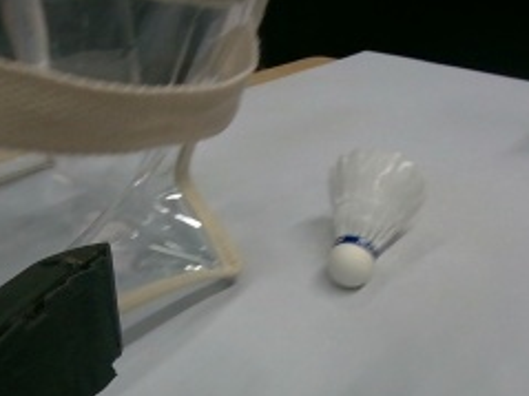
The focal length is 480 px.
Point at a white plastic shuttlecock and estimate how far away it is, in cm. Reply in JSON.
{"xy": [377, 182], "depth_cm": 28.3}
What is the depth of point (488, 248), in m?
0.30
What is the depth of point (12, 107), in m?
0.12
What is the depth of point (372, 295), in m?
0.27
